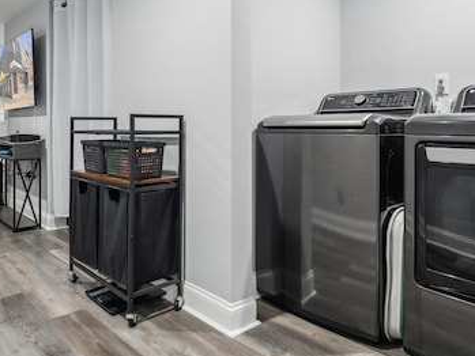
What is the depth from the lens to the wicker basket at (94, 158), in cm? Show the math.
Edge pixels: (93, 139), (93, 172)
Physical size parallel to the image plane ≈ 19.2 cm
Size in the image = 172 - 139 = 33 px
Focal length ≈ 400 px
Distance = focal length · physical size / size in the image = 400 · 19.2 / 33 = 232.7 cm
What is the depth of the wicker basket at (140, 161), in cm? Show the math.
Edge pixels: (104, 157), (163, 158)
Physical size parallel to the image plane ≈ 31.4 cm
Size in the image = √((163 - 104)² + (158 - 157)²) = 59 px
Distance = focal length · physical size / size in the image = 400 · 31.4 / 59 = 212.9 cm
